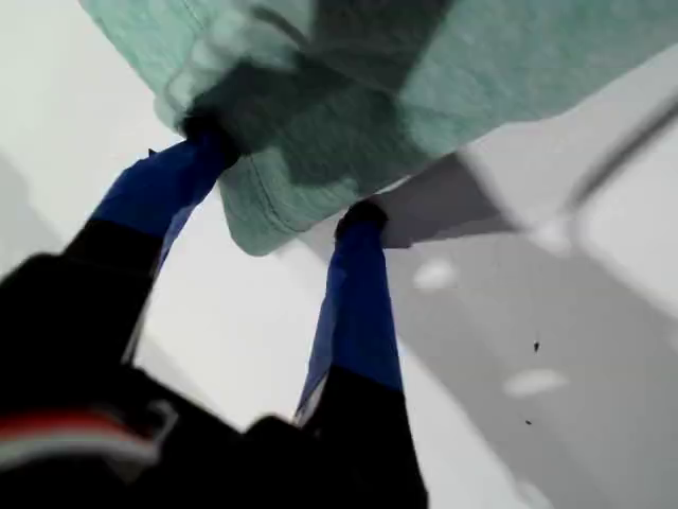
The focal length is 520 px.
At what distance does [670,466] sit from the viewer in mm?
144

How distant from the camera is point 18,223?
0.791 feet

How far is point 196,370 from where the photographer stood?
0.751ft
